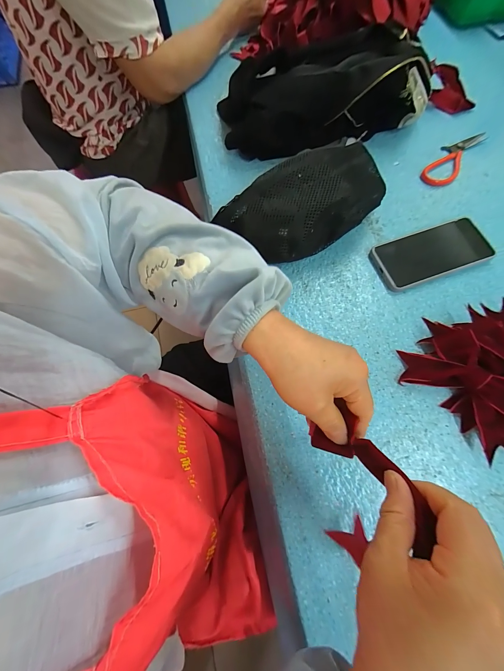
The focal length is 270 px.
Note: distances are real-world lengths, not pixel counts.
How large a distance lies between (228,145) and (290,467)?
506mm

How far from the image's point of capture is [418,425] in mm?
325

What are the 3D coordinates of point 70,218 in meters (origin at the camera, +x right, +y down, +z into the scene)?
(-0.149, -0.096, 0.222)

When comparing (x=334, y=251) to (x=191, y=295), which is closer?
(x=191, y=295)

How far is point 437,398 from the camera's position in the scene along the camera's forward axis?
33.4cm

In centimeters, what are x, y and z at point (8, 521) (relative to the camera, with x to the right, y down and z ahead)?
(-12.9, 9.9, 14.4)

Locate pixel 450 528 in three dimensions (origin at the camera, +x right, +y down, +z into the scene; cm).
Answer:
(10.7, 10.5, 14.7)

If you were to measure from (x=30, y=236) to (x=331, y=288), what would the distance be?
33.7 cm

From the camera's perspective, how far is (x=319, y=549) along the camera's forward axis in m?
0.286

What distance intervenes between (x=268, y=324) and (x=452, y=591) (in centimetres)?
17.6

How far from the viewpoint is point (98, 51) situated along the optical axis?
452mm

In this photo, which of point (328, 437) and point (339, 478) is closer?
point (328, 437)

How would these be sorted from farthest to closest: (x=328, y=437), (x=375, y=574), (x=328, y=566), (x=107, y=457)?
(x=328, y=566)
(x=328, y=437)
(x=107, y=457)
(x=375, y=574)

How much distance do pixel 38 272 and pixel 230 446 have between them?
354 millimetres

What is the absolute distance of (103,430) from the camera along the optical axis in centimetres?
20.4

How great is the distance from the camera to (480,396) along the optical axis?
30.9 centimetres

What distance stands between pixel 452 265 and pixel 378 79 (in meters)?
0.292

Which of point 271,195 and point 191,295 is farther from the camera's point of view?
point 271,195

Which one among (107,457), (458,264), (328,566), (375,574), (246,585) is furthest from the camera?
(458,264)

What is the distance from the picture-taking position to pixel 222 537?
0.351 m

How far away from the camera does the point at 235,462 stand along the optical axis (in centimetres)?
43.3

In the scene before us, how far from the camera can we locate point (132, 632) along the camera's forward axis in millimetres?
171

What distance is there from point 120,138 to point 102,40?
220mm
